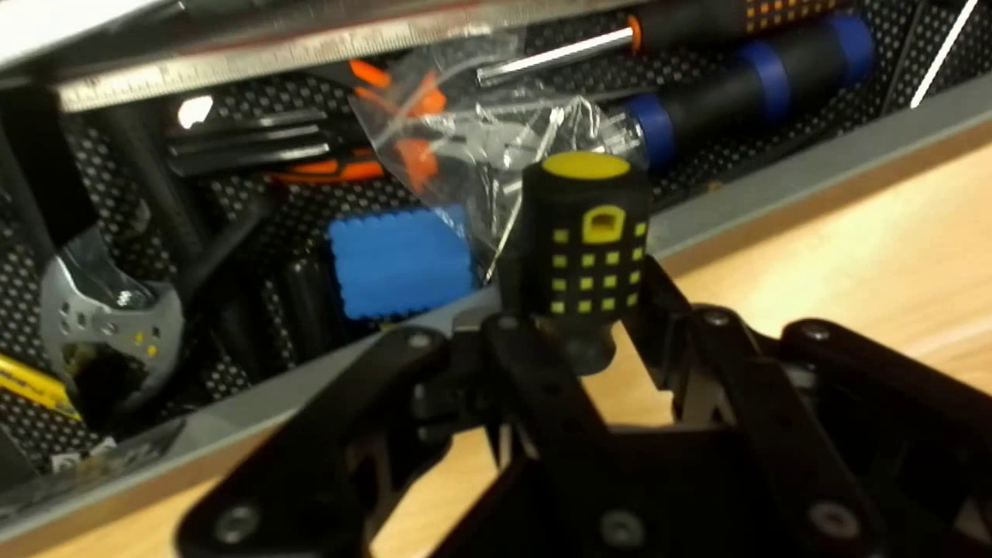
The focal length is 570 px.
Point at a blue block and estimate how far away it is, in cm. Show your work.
Pixel: (401, 253)
Edges: (336, 272), (469, 253)
Span in the image = sqrt((469 - 336)^2 + (272 - 253)^2) = 134 px
True span ≈ 5.3 cm
Distance = focal length * true span / span in the image = 570 * 5.3 / 134 = 22.5 cm
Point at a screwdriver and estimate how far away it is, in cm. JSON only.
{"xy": [728, 28], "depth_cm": 25.0}
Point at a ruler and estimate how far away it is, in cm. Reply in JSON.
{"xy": [187, 72], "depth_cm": 21.8}
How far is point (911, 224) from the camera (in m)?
0.189
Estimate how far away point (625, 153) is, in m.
0.242
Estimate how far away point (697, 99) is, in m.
0.241
